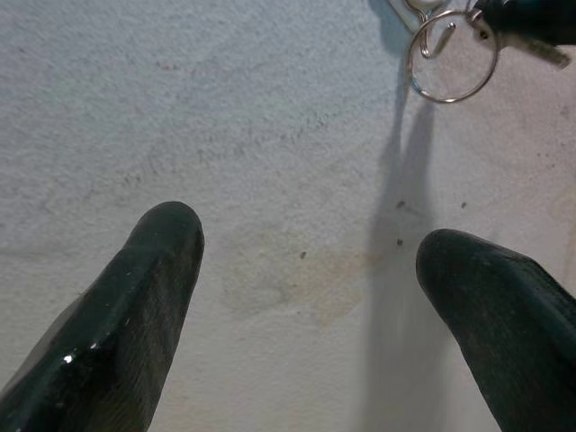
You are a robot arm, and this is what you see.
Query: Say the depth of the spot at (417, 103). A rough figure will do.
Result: roughly 20 cm
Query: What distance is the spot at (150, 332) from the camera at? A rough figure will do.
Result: roughly 7 cm
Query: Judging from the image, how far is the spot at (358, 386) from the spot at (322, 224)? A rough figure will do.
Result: roughly 14 cm
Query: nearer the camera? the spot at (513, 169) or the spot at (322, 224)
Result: the spot at (322, 224)
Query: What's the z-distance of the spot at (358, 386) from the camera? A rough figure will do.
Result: roughly 27 cm
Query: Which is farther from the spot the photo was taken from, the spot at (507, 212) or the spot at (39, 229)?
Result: the spot at (507, 212)
